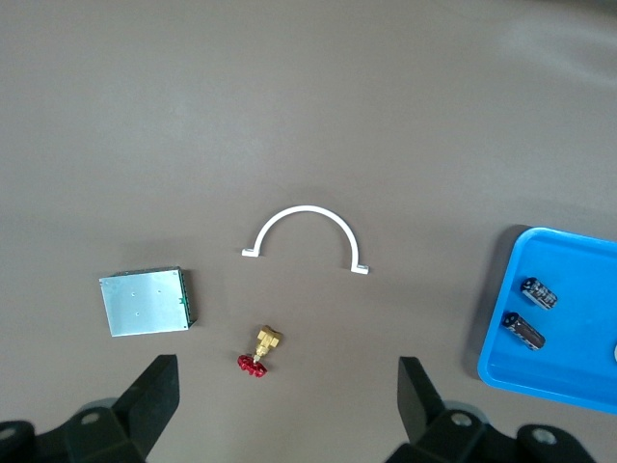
If a wiper moved rightward across the whole photo, which would it pass later, the electrolytic capacitor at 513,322 or the white curved clip? Answer in JSON.
=> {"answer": "the electrolytic capacitor"}
Sorting the image centre and the metal box at 147,301 by x descending, which comes first, the centre or the object? Answer in JSON.
=> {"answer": "the centre"}
Always grabbing the leftmost remaining item in view, which of the white curved clip or the electrolytic capacitor gets picked second? Answer in JSON.
=> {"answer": "the electrolytic capacitor"}
